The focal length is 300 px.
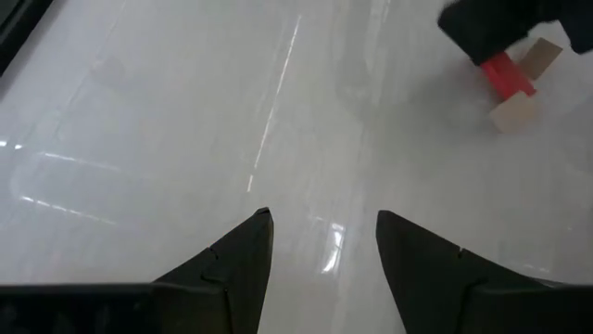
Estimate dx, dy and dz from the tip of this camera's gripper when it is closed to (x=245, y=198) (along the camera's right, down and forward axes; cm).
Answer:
(-6.4, 0.9, 19.2)

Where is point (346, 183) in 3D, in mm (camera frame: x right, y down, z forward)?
(49, 14, 313)

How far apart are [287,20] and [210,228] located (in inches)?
10.46

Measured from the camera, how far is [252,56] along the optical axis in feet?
1.160

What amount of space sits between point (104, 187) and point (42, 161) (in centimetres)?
7.1

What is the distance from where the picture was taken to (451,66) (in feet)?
1.207

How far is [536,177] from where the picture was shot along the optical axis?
0.330 m

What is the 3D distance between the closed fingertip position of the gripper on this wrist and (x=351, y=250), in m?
0.197

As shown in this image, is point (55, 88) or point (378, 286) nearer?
point (378, 286)

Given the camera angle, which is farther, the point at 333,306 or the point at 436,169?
the point at 436,169

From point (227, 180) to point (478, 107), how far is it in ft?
0.989

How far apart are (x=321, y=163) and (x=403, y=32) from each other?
0.208m

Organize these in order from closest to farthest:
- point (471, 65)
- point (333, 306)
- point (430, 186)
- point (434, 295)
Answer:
point (434, 295) < point (333, 306) < point (430, 186) < point (471, 65)

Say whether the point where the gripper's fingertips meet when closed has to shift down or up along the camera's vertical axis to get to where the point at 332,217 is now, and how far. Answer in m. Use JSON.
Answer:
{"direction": "down", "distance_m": 0.029}

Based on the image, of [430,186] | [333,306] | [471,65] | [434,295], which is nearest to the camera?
[434,295]

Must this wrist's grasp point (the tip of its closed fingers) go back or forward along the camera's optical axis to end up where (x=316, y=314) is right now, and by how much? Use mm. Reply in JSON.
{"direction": "forward", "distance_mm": 164}

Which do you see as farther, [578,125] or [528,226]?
[578,125]

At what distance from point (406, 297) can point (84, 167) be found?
13.03 inches

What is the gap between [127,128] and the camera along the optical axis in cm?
31.6

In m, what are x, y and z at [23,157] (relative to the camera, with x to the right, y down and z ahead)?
(-0.278, -0.013, 0.299)

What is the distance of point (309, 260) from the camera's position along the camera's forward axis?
0.288m

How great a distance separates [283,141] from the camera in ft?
1.060

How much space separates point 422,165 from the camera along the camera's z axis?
325mm

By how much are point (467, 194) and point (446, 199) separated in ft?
0.085

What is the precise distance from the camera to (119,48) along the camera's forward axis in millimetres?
345

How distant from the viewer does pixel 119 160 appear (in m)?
0.305

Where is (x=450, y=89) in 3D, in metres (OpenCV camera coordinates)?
(0.182, -0.096, 0.357)
